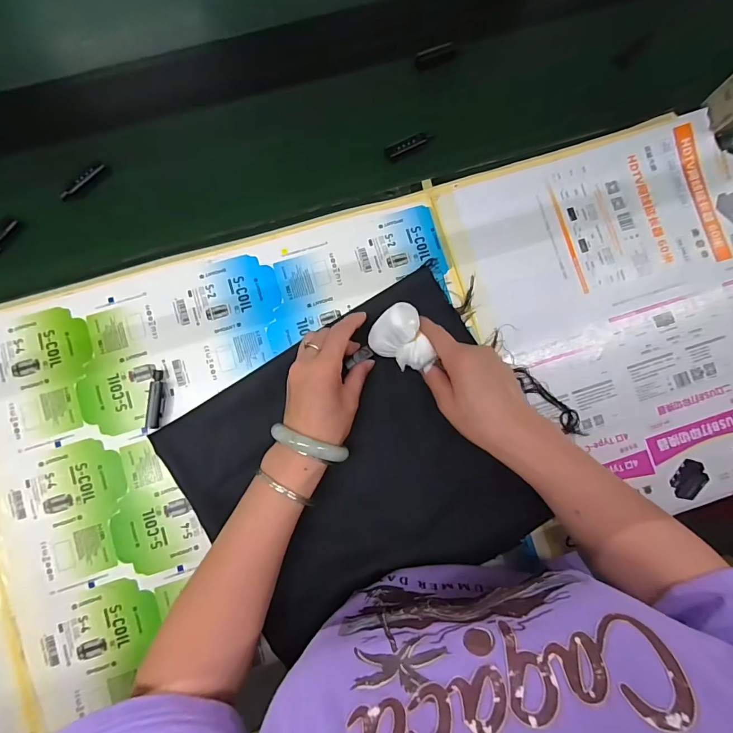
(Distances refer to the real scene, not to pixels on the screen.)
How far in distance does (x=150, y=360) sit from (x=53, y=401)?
0.323 ft

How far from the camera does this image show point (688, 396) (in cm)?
41.3

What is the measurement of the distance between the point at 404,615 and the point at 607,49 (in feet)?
2.01

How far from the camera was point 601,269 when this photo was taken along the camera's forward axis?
424 millimetres

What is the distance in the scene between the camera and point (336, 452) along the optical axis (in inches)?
13.51

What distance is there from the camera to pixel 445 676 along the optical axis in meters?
0.22

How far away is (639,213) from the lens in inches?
17.09

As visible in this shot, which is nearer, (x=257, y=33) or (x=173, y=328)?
(x=173, y=328)

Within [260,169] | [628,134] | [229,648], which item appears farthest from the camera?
[260,169]

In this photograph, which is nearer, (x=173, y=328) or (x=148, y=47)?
(x=173, y=328)

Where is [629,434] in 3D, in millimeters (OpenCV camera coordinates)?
(270, 70, 410)

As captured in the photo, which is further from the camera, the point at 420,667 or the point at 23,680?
the point at 23,680

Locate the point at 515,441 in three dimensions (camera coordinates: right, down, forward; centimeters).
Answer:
(12.0, 6.0, 32.0)

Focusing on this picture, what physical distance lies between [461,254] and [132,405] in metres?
0.37

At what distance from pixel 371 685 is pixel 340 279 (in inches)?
12.99

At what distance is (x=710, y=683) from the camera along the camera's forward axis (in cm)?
19.8

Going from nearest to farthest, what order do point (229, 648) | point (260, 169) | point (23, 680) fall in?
point (229, 648) < point (23, 680) < point (260, 169)

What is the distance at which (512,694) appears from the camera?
207 mm

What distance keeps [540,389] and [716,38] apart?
1.625ft

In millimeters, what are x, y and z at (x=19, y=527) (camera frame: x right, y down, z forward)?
(-325, 150, 373)

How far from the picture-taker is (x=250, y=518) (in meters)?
0.32

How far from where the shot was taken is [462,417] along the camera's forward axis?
33.1 centimetres

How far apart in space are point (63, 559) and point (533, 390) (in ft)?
1.58
